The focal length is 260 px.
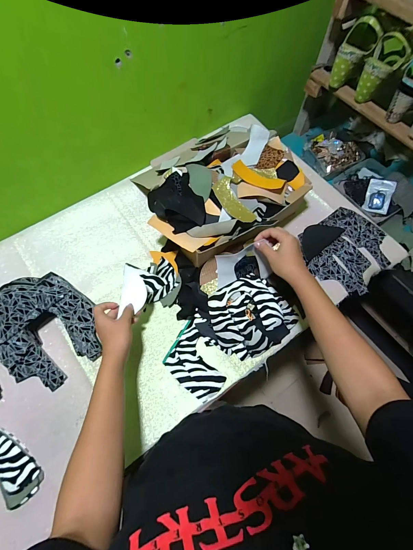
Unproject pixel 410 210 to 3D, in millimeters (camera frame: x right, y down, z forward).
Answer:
(619, -195, 798)

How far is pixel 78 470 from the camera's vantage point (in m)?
0.317

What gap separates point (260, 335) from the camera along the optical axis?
1.802 feet

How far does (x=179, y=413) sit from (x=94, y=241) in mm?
446

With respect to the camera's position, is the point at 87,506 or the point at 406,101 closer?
the point at 87,506

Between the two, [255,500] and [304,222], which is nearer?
[255,500]

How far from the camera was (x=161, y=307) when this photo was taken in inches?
23.44

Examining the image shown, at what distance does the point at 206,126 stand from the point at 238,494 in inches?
32.59

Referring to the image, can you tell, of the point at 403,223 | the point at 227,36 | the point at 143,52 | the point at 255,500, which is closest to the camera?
the point at 255,500

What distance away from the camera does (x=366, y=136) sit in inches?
37.79

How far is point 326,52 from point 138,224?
71.2 cm

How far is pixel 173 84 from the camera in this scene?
2.001 feet

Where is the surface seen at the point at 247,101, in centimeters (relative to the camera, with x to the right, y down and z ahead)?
(12.5, -52.7, 79.7)

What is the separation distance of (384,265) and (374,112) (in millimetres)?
400

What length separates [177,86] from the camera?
619 millimetres

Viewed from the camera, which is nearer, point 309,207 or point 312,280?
point 312,280

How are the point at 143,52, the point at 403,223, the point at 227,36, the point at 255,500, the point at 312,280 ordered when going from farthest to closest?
the point at 403,223, the point at 227,36, the point at 143,52, the point at 312,280, the point at 255,500

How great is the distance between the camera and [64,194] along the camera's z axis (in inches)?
26.36

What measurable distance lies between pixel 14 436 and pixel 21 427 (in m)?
0.018

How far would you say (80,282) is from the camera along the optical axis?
619mm

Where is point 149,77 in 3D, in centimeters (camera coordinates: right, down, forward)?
(-12.3, -42.5, 56.5)

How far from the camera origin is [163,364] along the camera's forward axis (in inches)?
21.69

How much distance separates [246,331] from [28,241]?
571mm
